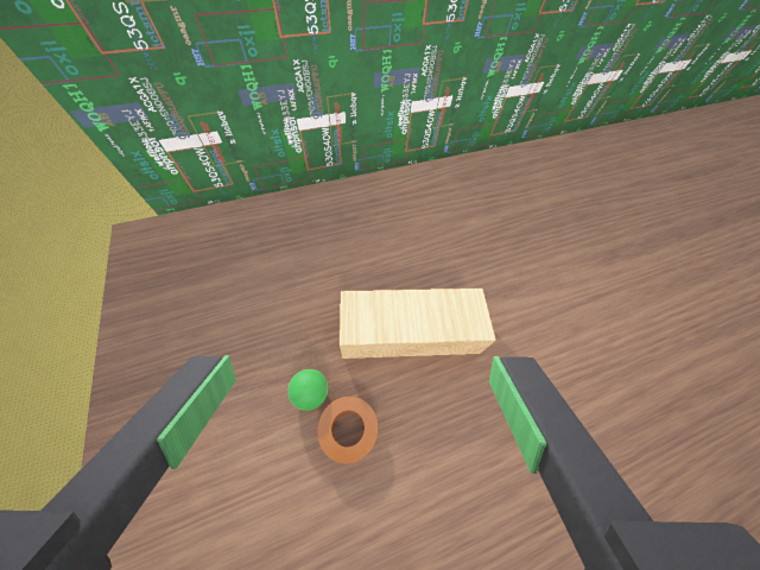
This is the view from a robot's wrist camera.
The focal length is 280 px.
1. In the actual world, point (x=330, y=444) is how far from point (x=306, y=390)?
0.06 m
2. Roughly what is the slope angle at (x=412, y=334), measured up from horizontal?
0 degrees
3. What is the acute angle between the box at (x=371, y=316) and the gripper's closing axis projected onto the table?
3 degrees
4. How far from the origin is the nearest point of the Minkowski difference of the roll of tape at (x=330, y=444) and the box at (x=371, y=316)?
0.04 m
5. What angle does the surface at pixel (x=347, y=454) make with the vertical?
90 degrees
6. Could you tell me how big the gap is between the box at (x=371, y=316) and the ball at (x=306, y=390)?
0.03 m
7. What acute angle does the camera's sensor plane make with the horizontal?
30 degrees
